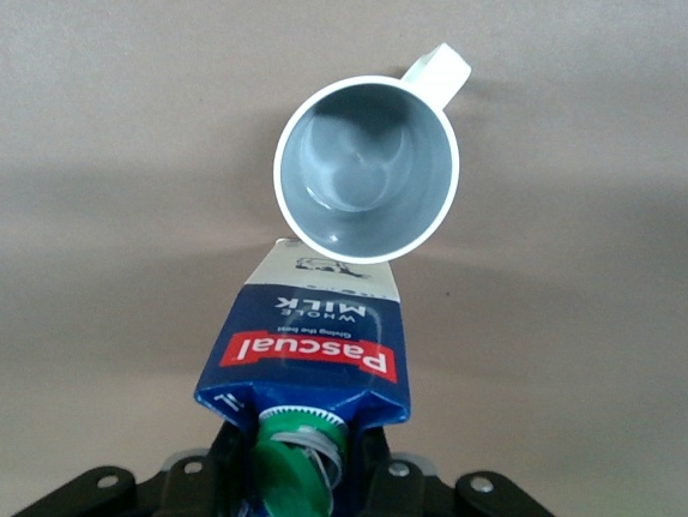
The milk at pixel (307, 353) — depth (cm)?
14.9 cm
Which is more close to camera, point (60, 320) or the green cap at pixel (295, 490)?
The green cap at pixel (295, 490)
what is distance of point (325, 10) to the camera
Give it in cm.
27.1 cm
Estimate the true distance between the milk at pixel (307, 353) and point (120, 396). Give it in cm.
26.4 cm
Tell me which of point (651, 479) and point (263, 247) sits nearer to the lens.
Point (263, 247)
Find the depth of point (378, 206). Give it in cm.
29.2 cm
